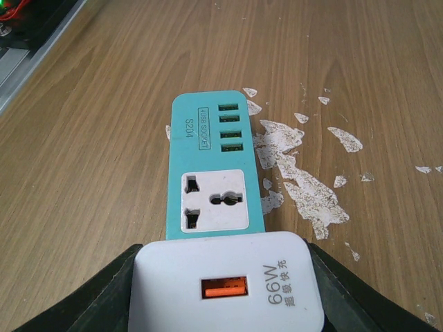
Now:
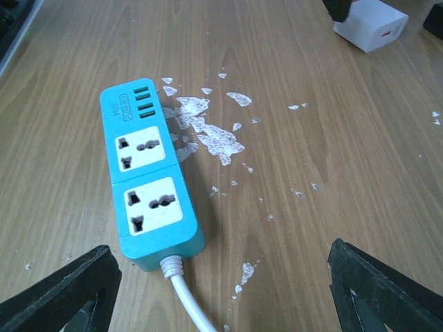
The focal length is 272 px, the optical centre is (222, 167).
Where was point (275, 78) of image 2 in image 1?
[397, 119]
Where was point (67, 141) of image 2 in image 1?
[113, 151]
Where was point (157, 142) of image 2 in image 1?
[239, 197]
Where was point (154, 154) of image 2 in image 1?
[233, 217]
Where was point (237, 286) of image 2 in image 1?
out of view
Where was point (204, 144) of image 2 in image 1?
[292, 198]
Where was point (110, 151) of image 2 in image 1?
[172, 192]
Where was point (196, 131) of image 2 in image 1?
[283, 175]
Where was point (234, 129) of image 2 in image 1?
[336, 185]
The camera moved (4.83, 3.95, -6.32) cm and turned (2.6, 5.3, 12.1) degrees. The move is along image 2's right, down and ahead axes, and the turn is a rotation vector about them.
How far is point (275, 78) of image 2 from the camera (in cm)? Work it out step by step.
Same point in image 1: (397, 119)
Lens distortion: small
With the camera's turn undone = (397, 119) rotated by (-2.6, -5.3, -12.1) degrees = (351, 103)
Disparity in x = 351 - 275 = 76 px
Pixels from centre = 351 - 222 = 129 px
Depth = (focal length * move right - pixels from centre * move ahead) / disparity = (272 * 4.83 - 129 * (-6.32)) / 76 = (1313.76 - (-815.28)) / 76 = 2129.04 / 76 = 28.0 cm
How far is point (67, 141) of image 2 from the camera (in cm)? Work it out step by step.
Same point in image 1: (113, 151)
Lens distortion: small
With the camera's turn undone = (113, 151) rotated by (-2.6, -5.3, -12.1) degrees = (83, 190)
Disparity in y = 190 - 141 = 49 px
Pixels from centre = 190 - 167 = 23 px
Depth = (focal length * move down - pixels from centre * move ahead) / disparity = (272 * 3.95 - 23 * (-6.32)) / 49 = (1074.4 - (-145.36)) / 49 = 1219.76 / 49 = 24.9 cm
